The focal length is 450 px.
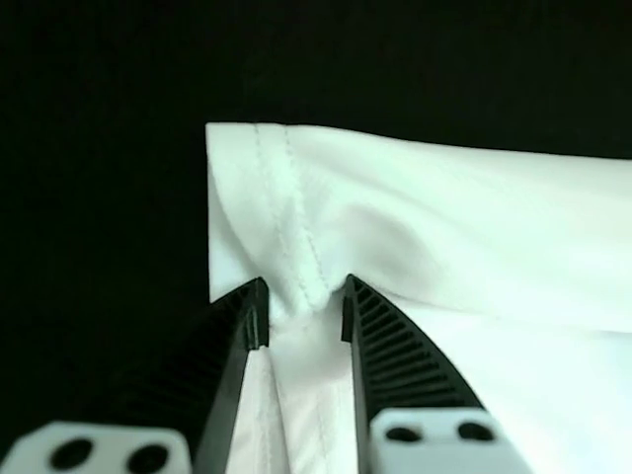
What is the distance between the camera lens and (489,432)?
0.261ft

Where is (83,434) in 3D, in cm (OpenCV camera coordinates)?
(-3.7, 3.4, 7.5)

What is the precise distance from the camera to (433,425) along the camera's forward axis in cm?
8.0

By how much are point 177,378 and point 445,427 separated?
53 millimetres

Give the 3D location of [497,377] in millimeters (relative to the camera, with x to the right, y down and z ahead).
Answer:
(69, 53, 162)

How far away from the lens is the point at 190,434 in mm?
81

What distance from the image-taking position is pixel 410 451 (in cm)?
7.5

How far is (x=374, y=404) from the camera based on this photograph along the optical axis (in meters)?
0.087

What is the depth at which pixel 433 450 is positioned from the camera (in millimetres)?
75

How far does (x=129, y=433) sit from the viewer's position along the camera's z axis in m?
0.076

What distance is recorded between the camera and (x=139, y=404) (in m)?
0.086

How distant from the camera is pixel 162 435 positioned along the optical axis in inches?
2.98

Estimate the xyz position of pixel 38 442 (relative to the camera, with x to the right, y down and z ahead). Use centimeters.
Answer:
(-4.3, 3.4, 7.3)
